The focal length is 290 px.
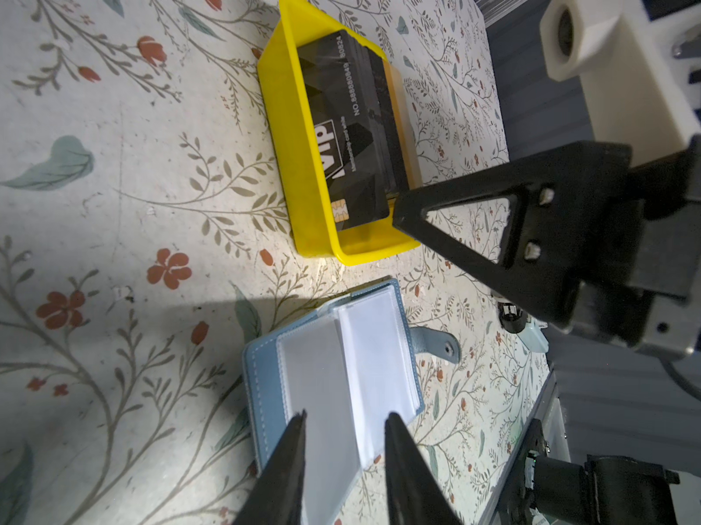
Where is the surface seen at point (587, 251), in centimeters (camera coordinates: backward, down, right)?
(-10.5, -0.4, 8.2)

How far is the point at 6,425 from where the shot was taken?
0.09 meters

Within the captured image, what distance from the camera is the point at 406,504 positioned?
0.07 metres

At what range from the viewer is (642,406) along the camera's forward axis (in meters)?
0.56

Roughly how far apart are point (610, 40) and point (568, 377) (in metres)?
0.69

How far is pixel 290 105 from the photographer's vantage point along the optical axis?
0.15m

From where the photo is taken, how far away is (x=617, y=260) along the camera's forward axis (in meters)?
0.10

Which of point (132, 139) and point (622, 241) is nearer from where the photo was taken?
point (622, 241)

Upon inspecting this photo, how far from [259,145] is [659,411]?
2.581ft

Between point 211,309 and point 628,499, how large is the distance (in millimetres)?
438

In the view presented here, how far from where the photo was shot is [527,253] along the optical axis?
0.12 m

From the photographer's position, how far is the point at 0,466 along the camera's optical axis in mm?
83

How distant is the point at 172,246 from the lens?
126 mm

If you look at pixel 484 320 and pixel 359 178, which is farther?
pixel 484 320

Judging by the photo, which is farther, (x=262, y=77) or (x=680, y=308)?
(x=262, y=77)

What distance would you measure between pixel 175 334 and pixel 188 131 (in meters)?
0.09

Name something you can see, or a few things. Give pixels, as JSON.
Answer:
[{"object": "blue cover", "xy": [262, 386]}]

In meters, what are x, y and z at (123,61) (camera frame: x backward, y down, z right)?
(-0.121, -0.079, -0.096)
